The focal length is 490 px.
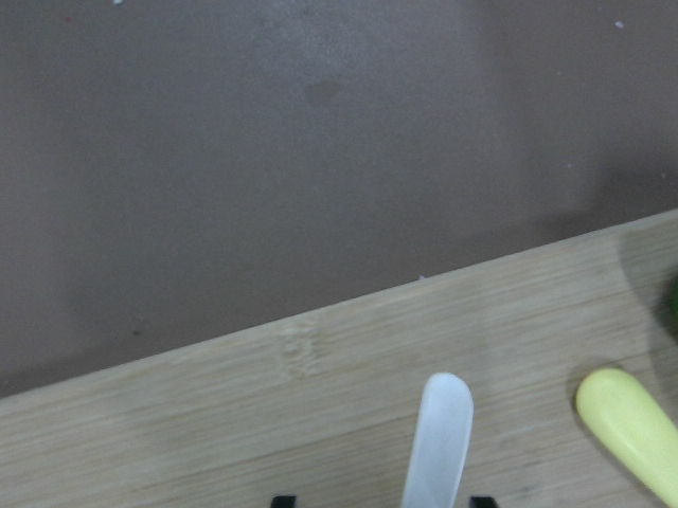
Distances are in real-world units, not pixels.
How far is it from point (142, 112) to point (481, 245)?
0.134 meters

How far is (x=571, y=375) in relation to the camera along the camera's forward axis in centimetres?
16.5

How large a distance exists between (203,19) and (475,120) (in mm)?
106

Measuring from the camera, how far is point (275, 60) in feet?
0.588

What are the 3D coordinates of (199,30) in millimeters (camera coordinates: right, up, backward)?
(-52, 82, -179)

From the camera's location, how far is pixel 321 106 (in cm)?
18.0

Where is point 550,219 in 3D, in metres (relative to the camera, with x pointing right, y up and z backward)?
(0.077, 0.012, -0.180)

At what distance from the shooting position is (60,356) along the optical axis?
0.606 ft

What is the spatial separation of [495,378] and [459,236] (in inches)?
2.03

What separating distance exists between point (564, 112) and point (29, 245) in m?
0.204

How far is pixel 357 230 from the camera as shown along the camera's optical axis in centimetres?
18.1

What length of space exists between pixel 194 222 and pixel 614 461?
0.170m

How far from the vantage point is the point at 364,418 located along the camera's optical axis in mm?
166

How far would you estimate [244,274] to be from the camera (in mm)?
183

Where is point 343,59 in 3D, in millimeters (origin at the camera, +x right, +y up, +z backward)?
(1, 70, -179)

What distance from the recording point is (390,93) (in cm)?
17.9

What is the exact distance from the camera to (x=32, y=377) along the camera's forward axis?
0.607ft

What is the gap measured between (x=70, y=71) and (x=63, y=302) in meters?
0.086
